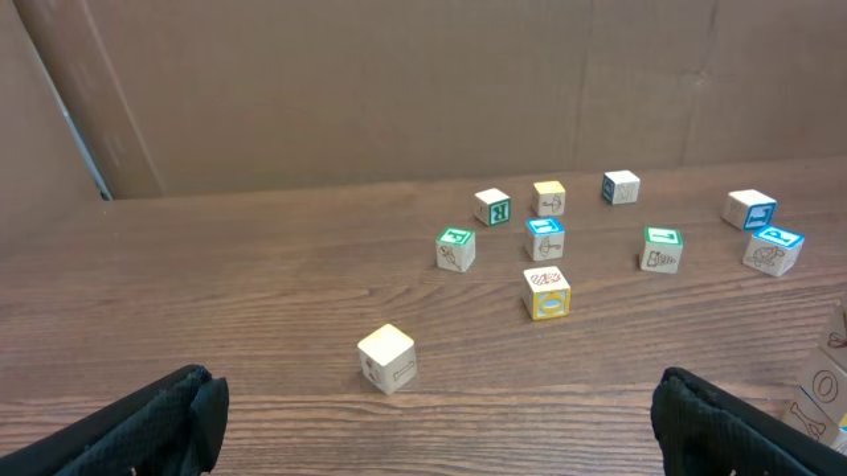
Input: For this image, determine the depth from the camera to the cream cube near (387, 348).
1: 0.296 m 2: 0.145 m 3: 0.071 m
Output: 1
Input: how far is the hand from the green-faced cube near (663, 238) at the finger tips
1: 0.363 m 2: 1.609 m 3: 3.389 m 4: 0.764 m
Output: 1
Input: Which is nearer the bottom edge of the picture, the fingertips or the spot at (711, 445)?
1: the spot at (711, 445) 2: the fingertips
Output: 1
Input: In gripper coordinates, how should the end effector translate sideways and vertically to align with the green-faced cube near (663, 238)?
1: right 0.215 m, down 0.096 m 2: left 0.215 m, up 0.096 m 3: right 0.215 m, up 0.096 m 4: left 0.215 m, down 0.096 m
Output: 1
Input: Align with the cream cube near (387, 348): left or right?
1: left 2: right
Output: 1
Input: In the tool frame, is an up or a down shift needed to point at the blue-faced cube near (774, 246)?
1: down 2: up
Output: 1
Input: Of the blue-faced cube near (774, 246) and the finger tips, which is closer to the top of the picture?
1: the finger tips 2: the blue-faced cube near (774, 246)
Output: 2
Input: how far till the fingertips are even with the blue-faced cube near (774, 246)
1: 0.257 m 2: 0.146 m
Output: 1
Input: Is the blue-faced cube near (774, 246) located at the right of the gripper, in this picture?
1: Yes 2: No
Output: 1
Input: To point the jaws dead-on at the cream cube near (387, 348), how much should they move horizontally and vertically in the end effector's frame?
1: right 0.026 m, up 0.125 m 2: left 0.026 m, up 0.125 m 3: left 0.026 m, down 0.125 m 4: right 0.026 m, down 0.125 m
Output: 3
